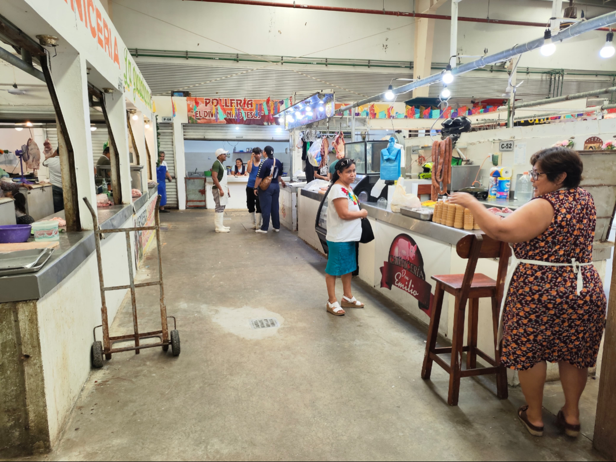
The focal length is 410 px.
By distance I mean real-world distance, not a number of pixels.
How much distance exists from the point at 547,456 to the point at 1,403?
2.84 m

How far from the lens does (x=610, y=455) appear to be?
2145mm

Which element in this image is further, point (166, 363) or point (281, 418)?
point (166, 363)

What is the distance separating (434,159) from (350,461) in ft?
11.1

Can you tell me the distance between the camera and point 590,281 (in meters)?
2.20

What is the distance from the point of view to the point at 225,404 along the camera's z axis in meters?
2.65

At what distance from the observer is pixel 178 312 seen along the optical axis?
14.1ft

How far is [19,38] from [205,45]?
11.3 metres

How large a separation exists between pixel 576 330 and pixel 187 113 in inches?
476

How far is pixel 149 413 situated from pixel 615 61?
19.2 meters

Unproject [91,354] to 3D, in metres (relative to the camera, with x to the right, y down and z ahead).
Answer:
(-1.62, 0.93, 3.09)

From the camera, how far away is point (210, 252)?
6.96m

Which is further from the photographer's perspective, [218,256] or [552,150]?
[218,256]

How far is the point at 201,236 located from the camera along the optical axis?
838cm

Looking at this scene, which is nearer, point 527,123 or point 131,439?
point 131,439

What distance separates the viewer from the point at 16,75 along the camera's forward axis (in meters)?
6.25

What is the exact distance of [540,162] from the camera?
2.23 metres

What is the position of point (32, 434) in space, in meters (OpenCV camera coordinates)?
(-1.44, 1.07, 2.16)

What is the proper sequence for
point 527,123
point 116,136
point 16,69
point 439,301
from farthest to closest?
point 527,123, point 16,69, point 116,136, point 439,301

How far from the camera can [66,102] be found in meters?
3.12

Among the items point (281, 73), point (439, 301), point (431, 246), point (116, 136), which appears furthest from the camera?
point (281, 73)

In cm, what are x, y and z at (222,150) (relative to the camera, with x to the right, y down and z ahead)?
(-178, -166, 856)

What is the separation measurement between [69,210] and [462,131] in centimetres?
419
